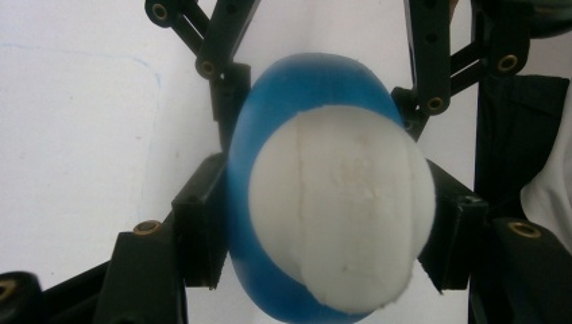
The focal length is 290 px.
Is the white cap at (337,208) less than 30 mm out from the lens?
No.

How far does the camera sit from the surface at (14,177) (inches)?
Approximately 10.3 in.

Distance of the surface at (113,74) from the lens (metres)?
Approximately 0.275 m.

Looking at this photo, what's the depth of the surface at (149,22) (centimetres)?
Approximately 28.1 cm.

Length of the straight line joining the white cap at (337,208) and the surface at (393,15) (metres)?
Approximately 0.298 m.

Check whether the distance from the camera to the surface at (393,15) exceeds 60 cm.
No.

